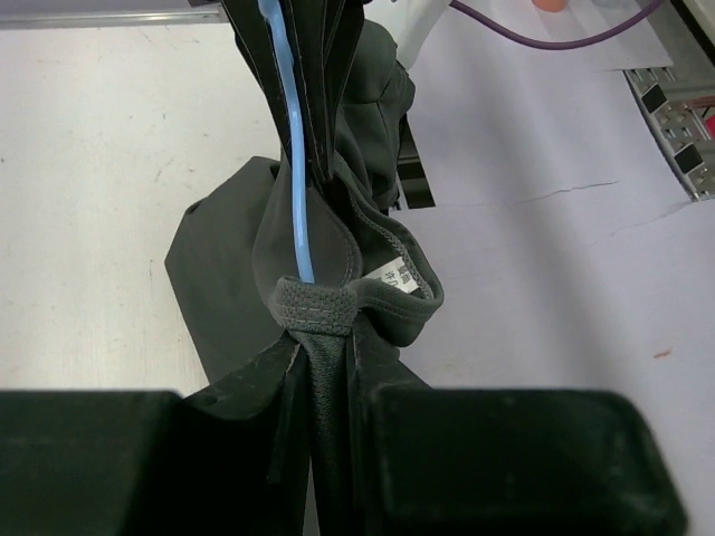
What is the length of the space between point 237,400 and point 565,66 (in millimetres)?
758

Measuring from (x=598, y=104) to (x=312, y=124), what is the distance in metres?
0.653

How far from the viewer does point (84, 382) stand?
40.1 centimetres

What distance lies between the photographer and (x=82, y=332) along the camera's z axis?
1.367 feet

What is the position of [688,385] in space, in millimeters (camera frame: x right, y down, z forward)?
(388, 130, 495)

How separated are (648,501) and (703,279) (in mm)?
680

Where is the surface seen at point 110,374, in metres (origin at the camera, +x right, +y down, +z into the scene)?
(-0.224, 0.096, 0.407)

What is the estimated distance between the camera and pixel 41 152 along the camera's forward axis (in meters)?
0.479

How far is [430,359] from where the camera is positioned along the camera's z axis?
1.498 feet

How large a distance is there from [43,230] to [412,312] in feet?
1.463

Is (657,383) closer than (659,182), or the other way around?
(657,383)

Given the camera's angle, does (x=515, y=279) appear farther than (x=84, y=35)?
No

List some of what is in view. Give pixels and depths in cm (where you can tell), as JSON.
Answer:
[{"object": "t-shirt", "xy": [223, 247]}, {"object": "hanger", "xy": [293, 145]}, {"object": "ribbed collar", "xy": [317, 307], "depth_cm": 12.3}, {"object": "label", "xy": [399, 280]}]

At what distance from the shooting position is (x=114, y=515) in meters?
0.032

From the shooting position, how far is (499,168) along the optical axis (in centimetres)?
57.2

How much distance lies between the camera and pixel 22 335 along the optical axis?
1.337 feet

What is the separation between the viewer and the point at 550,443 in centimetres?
3.3

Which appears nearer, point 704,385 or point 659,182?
point 704,385
